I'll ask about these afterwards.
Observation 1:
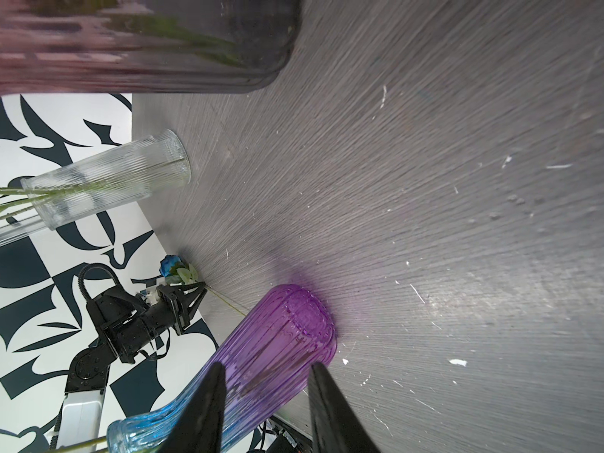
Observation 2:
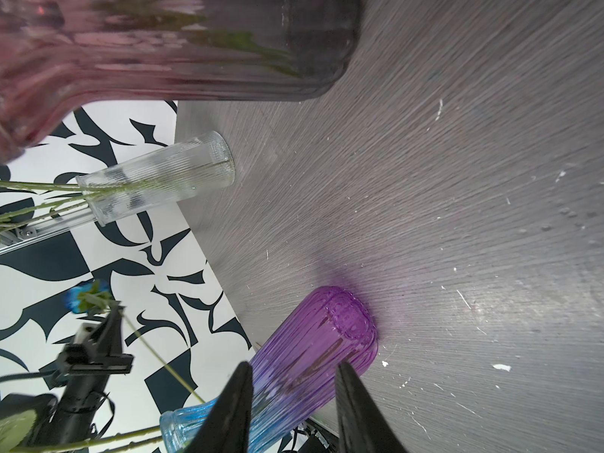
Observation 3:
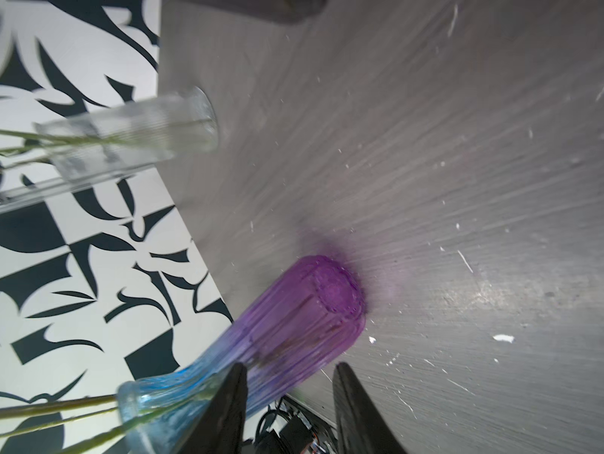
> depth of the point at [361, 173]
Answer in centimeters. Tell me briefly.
Depth: 22.1 centimetres.
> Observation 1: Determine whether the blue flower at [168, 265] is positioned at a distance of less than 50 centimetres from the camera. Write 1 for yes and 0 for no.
0
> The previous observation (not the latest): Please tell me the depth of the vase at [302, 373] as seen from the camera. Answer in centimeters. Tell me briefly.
Close to 25.7 centimetres.
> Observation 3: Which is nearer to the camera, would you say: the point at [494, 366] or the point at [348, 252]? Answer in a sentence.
The point at [494, 366] is nearer.
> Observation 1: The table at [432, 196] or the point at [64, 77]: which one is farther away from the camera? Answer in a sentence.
The table at [432, 196] lies farther out.
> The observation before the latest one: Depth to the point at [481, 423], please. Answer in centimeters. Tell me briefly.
Around 23.8 centimetres.
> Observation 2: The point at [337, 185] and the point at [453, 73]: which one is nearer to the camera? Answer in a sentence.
The point at [453, 73] is closest.
